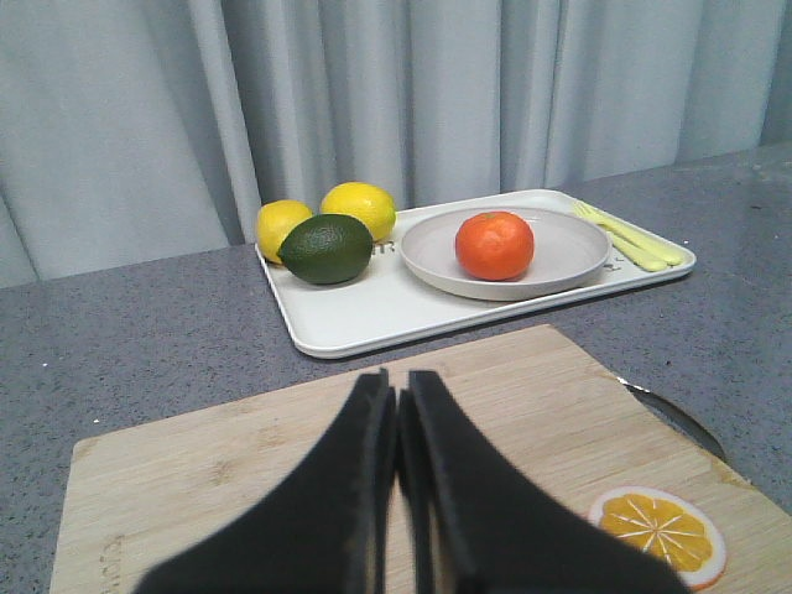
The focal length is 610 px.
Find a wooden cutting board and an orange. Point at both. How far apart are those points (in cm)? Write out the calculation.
Wooden cutting board: at (157, 485), depth ≈ 32.5 cm
Orange: at (493, 241), depth ≈ 51.9 cm
Gap across the image ≈ 25.0 cm
Depth gap = 51.9 − 32.5 = 19.4 cm
Total distance = √(gap across the image² + depth gap²) = √(25.0² + 19.4²) = 31.6 cm
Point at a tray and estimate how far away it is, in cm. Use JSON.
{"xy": [386, 308], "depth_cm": 52.0}
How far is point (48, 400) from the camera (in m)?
0.429
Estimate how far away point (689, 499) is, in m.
0.301
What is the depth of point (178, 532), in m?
0.296
